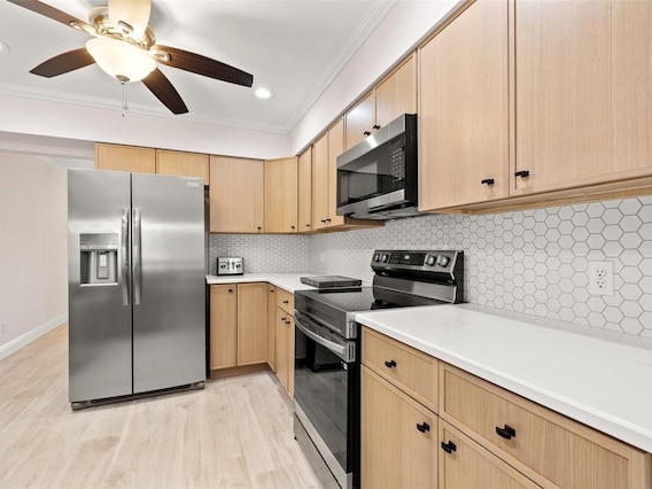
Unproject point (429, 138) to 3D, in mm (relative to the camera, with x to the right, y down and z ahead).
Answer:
(476, -484, 1491)

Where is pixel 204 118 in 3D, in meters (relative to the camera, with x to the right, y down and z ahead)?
(-1.22, -1.27, 3.36)

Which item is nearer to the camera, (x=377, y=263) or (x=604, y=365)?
(x=604, y=365)

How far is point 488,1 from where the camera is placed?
1.19 m

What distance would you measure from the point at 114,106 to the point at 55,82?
440 mm

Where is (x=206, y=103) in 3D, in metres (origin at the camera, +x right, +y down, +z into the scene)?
(-1.11, -1.30, 3.07)

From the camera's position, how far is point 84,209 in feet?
8.23

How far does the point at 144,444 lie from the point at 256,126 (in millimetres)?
2958

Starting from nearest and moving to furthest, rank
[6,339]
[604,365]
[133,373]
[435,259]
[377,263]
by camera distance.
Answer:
[604,365]
[435,259]
[377,263]
[133,373]
[6,339]

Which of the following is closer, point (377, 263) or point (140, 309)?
point (377, 263)

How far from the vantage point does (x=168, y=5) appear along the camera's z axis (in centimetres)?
186

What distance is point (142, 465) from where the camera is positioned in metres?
1.86

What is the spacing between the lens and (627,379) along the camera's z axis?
27.7 inches

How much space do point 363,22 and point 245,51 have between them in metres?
0.86

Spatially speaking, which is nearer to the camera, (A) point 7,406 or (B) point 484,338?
(B) point 484,338

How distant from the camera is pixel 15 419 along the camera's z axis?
92.5 inches

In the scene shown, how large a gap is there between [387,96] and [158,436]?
8.24ft

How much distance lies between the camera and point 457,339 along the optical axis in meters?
1.02

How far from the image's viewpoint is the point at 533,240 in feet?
4.37

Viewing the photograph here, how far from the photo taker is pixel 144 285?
8.67 feet

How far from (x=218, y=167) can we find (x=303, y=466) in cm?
277

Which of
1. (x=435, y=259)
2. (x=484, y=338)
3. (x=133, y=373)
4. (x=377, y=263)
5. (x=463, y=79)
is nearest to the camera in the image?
(x=484, y=338)

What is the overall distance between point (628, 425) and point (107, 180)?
308cm
